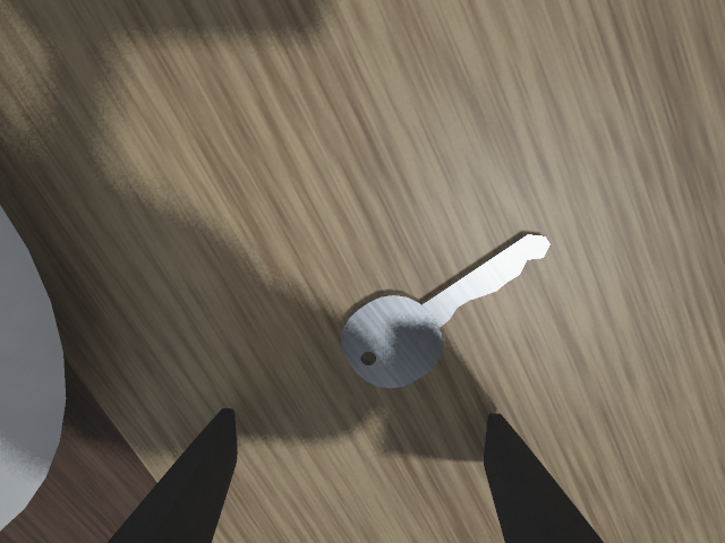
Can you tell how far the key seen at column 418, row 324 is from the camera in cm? 12.1 cm
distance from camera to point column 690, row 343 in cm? 12.3 cm
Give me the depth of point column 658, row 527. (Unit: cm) 14.0 cm
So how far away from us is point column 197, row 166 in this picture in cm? 11.4 cm
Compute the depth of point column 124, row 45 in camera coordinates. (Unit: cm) 10.7 cm
